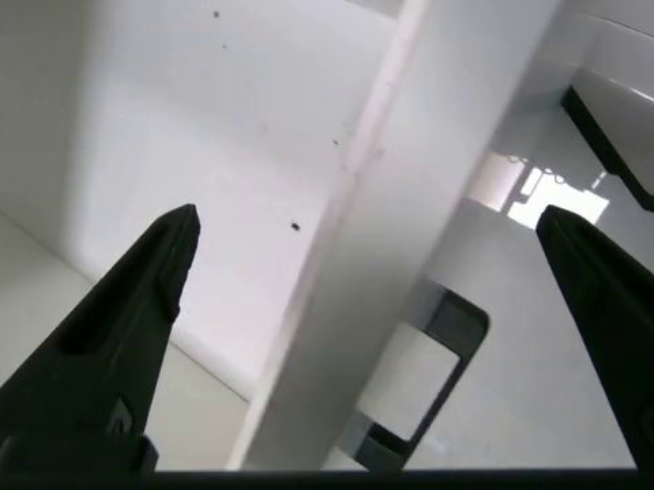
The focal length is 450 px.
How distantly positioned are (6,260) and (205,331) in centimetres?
19.7

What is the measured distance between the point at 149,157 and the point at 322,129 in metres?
0.16

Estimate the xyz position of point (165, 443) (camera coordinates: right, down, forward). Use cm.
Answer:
(-10.9, 13.4, 30.3)

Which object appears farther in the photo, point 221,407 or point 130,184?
point 130,184

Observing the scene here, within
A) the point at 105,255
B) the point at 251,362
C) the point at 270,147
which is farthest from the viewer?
the point at 105,255

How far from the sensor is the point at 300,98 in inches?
11.30

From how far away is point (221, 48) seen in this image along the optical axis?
1.006 feet

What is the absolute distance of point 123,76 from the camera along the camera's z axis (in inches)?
13.96

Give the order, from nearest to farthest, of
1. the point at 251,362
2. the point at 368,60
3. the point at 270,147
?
the point at 368,60
the point at 270,147
the point at 251,362

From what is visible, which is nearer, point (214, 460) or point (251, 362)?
point (214, 460)

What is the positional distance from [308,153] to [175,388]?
0.21 m

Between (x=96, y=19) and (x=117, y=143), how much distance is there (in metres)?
0.09

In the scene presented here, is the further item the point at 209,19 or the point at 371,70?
the point at 209,19

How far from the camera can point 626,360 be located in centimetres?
9.1

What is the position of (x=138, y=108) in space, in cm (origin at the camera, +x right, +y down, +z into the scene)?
(-14.7, -10.7, 35.5)

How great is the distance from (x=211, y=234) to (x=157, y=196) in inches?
2.41

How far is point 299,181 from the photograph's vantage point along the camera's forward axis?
0.30m

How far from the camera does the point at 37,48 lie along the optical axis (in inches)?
15.19

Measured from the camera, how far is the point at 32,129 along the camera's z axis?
1.355 feet

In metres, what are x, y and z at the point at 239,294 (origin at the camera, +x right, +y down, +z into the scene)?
(-0.067, 0.039, 0.346)

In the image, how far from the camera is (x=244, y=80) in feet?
1.00

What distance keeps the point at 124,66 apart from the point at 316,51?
0.555ft

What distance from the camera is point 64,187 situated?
16.28 inches
